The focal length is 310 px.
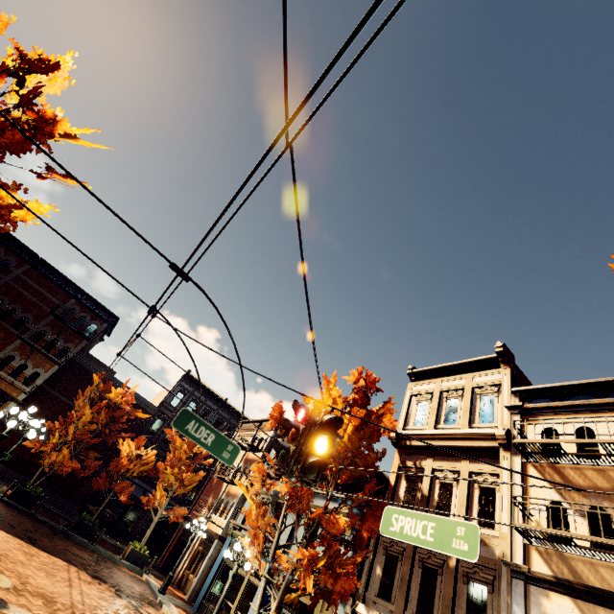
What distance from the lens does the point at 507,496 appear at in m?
10.2

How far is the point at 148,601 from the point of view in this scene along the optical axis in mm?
14578

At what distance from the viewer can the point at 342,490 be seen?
50.7ft

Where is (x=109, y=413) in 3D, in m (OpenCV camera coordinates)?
(-13.04, 7.08, 20.31)

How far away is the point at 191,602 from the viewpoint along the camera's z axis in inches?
718

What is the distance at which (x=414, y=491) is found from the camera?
1322 centimetres

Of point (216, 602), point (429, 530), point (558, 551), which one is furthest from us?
point (216, 602)

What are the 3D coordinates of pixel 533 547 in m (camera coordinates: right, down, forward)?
(6.71, 7.11, 9.08)

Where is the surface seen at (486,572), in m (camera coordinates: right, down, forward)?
(5.52, 8.13, 9.41)

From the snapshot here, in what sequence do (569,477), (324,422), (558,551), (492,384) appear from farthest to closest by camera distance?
(492,384) → (569,477) → (558,551) → (324,422)

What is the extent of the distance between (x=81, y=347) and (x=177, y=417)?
76.6 feet

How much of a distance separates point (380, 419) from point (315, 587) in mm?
5989

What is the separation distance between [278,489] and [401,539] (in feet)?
24.7

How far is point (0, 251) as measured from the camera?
76.9 feet

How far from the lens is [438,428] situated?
46.3ft

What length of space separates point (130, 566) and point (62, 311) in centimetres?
1870

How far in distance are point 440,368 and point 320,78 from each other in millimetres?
16809

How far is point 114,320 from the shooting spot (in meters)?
27.4

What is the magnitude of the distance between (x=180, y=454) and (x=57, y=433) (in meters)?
7.22

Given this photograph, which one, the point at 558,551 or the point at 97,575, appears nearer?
the point at 558,551

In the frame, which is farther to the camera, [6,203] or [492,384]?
[492,384]

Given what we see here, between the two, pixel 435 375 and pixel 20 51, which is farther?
pixel 435 375

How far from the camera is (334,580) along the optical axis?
31.8 ft
